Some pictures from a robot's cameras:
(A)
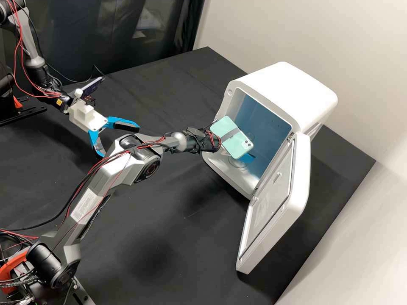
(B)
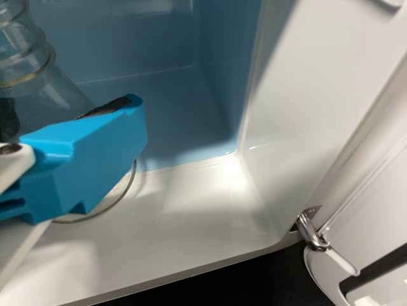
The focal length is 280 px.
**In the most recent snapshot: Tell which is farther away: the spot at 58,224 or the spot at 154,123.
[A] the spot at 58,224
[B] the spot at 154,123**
[B]

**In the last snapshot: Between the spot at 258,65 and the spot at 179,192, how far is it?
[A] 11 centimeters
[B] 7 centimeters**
[A]

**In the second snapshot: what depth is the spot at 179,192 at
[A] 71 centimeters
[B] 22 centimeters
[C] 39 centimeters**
[B]

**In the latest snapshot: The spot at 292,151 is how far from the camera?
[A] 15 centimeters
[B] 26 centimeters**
[A]

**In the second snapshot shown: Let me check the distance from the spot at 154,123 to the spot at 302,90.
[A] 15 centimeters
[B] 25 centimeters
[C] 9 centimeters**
[A]

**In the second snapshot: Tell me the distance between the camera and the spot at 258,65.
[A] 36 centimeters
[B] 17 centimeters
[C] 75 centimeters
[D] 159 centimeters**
[B]

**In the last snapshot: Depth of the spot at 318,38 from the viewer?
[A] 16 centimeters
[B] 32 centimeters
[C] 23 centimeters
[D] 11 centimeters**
[D]

